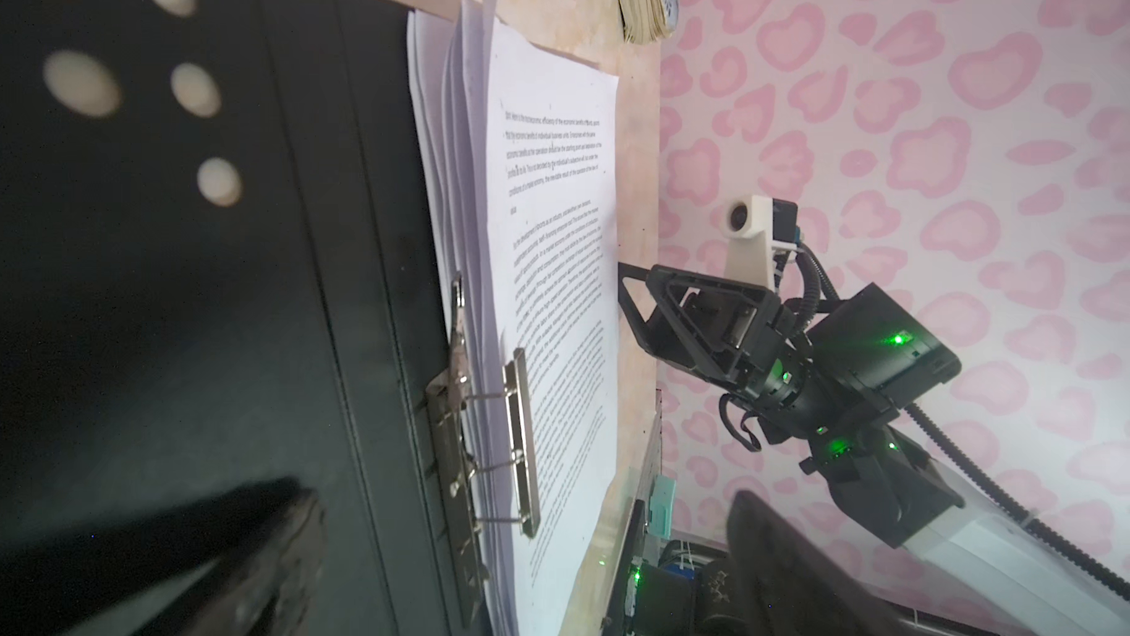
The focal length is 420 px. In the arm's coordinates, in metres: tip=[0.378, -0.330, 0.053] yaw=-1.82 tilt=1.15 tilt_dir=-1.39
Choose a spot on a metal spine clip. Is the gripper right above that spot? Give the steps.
Metal spine clip: at (447, 391)
Where the gripper would land: (367, 469)
Gap right in the picture ≈ 0.036 m
Gap up in the picture ≈ 0.009 m
Picture right, in the arm's axes = (cos(yaw), sin(yaw)) = (cos(-1.82), sin(-1.82)) = (-0.247, -0.969)
Picture up, in the arm's axes = (-sin(yaw), cos(yaw)) = (0.969, -0.247)
Move = gap right * picture right + gap up * picture up = 0.036 * (-0.247, -0.969) + 0.009 * (0.969, -0.247) = (0.000, -0.037) m
Goal = tip + move = (0.378, -0.330) + (0.000, -0.037) = (0.378, -0.367) m
Distance to move = sqrt(0.000^2 + (-0.037)^2) = 0.037 m
Lined up (within 0.02 m)? 0.037 >= 0.02, so no
